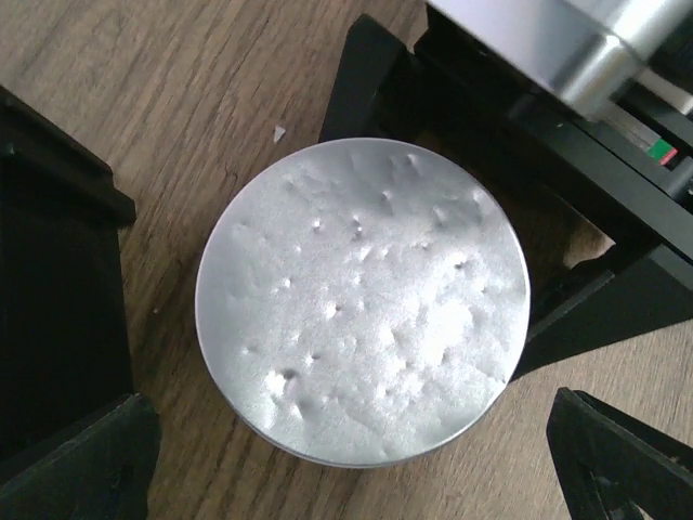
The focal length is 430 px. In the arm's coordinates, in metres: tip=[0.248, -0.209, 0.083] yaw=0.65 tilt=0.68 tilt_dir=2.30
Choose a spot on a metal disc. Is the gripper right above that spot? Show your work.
Metal disc: pixel (362, 298)
Spot straight below the gripper: (354, 417)
Error right in the image ~ 0.002 m
Error up in the image ~ 0.027 m
Image right, in the arm's axes = (cos(yaw), sin(yaw)) = (cos(0.65), sin(0.65)) = (0.796, 0.605)
Image up, in the arm's axes = (-sin(yaw), cos(yaw)) = (-0.605, 0.796)
Move = error right * image right + error up * image up = 0.002 * (0.796, 0.605) + 0.027 * (-0.605, 0.796) = (-0.015, 0.023) m
Target = tip + move = (0.248, -0.209) + (-0.015, 0.023) = (0.233, -0.186) m
Length of the move = sqrt((-0.015)**2 + 0.023**2) = 0.027 m
Lined up (within 0.02 m)? 0.027 >= 0.02, so no
